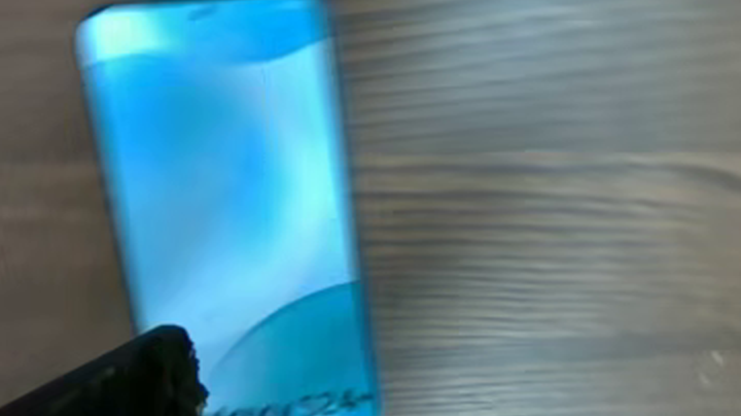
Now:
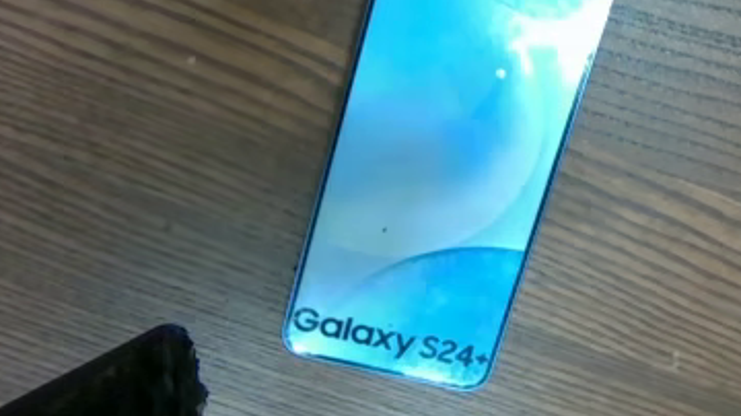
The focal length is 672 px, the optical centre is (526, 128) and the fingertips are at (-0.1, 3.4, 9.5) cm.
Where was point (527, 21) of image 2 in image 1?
[254, 69]
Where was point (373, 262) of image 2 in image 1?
[218, 348]
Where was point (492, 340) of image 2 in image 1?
[365, 376]
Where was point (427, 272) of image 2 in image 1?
[272, 338]
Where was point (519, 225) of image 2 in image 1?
[335, 259]
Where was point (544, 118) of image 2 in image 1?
[310, 151]
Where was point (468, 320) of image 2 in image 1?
[333, 366]
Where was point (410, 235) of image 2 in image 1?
[238, 310]
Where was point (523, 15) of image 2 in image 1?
[247, 65]
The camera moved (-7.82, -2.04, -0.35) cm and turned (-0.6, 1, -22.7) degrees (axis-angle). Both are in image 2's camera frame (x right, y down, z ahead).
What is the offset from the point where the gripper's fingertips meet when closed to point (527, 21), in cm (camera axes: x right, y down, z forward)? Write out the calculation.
Match in image 1: (254, 69)
Lens distortion: small
Without the rotation = (254, 69) rotated by (0.6, -1, 22.7) degrees = (286, -42)
Shift in x = 286 - 527 = -241 px
Pixels from centre = 286 - 526 = -240 px
Depth = (focal length * move right - pixels from centre * move ahead) / shift = (672 * (-7.82) - (-240) * (-0.35)) / (-241) = (-5255.04 - 84) / (-241) = -5339.04 / (-241) = 22.2 cm
Right of the camera = (x - centre x) * depth / focal length = (527 - 526) * 22.2 / 672 = 0.0 cm
Down from the camera = (y - centre y) * depth / focal length = (21 - 128) * 22.2 / 672 = -3.5 cm
From the fingertips = (right, down, depth) - fingertips = (0.0, -3.5, 22.2) - (-0.1, 3.4, 9.5) = (0.1, -6.9, 12.7) cm
If I closed now, would that point be between the fingertips? no
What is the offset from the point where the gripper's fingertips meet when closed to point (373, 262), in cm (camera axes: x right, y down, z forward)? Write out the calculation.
Match in image 1: (218, 348)
Lens distortion: small
Without the rotation = (218, 348) rotated by (0.6, -1, 22.7) degrees = (144, 203)
Shift in x = 144 - 373 = -229 px
Pixels from centre = 144 - 526 = -382 px
Depth = (focal length * move right - pixels from centre * move ahead) / shift = (672 * (-7.82) - (-382) * (-0.35)) / (-229) = (-5255.04 - 133.7) / (-229) = -5388.74 / (-229) = 23.5 cm
Right of the camera = (x - centre x) * depth / focal length = (373 - 526) * 23.5 / 672 = -5.4 cm
Down from the camera = (y - centre y) * depth / focal length = (262 - 128) * 23.5 / 672 = 4.7 cm
From the fingertips = (right, down, depth) - fingertips = (-5.4, 4.7, 23.5) - (-0.1, 3.4, 9.5) = (-5.3, 1.3, 14.0) cm
If I closed now, would that point be between the fingertips? no
